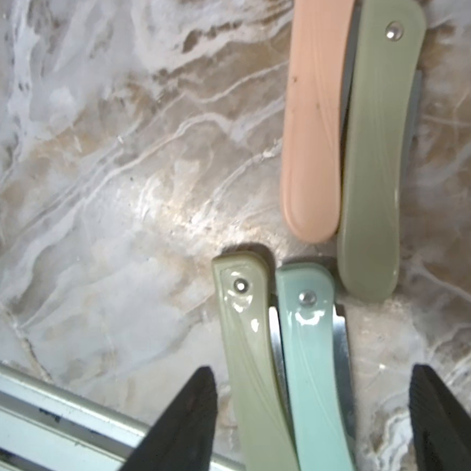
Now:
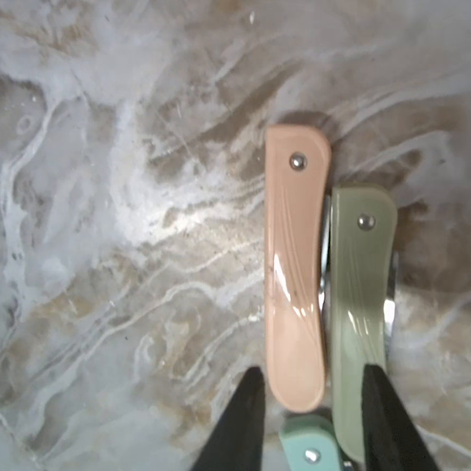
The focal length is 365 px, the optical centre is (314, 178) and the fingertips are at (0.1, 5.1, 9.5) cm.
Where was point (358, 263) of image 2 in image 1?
[382, 77]
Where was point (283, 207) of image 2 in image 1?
[312, 16]
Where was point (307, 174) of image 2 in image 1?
out of view
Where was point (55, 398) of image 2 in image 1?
[47, 252]
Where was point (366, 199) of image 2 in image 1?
[396, 6]
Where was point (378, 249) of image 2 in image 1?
[404, 62]
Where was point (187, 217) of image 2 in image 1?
[209, 40]
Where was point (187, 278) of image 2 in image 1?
[202, 109]
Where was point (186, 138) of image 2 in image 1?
out of view
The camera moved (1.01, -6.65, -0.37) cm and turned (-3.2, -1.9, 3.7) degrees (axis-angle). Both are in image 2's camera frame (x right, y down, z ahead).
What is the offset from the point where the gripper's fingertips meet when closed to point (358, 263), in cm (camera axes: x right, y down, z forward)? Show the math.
Same point in image 1: (382, 77)
Lens distortion: small
With the camera's turn undone = (382, 77) rotated by (3.2, 1.9, -3.7) degrees = (388, 49)
Parallax in y = 49 - 263 = -214 px
Pixels from centre = 49 - 178 = -129 px
Depth = (focal length · move down - pixels from centre · move ahead) / parallax = (365 · (-6.65) - (-129) · (-0.37)) / (-214) = (-2427.25 - 47.73) / (-214) = -2474.98 / (-214) = 11.6 cm
Right of the camera ≈ 1.4 cm
Down from the camera ≈ 2.5 cm
From the fingertips = (right, down, depth) - fingertips = (1.4, 2.5, 11.6) - (0.1, 5.1, 9.5) = (1.3, -2.6, 2.1) cm
Between the fingers? no
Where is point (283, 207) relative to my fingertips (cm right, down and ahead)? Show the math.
Same point in image 1: (312, 16)
Lens distortion: small
With the camera's turn undone = (312, 16) rotated by (3.2, 1.9, -3.7) degrees = (313, -9)
Parallax in y = -9 - 207 = -216 px
Pixels from centre = -9 - 178 = -187 px
Depth = (focal length · move down - pixels from centre · move ahead) / parallax = (365 · (-6.65) - (-187) · (-0.37)) / (-216) = (-2427.25 - 69.19) / (-216) = -2496.44 / (-216) = 11.6 cm
Right of the camera = (x - centre x) · depth / focal length = (283 - 314) · 11.6 / 365 = -1.0 cm
Down from the camera = (y - centre y) · depth / focal length = (207 - 178) · 11.6 / 365 = 0.9 cm
From the fingertips = (right, down, depth) - fingertips = (-1.0, 0.9, 11.6) - (0.1, 5.1, 9.5) = (-1.1, -4.2, 2.1) cm
Between the fingers? no
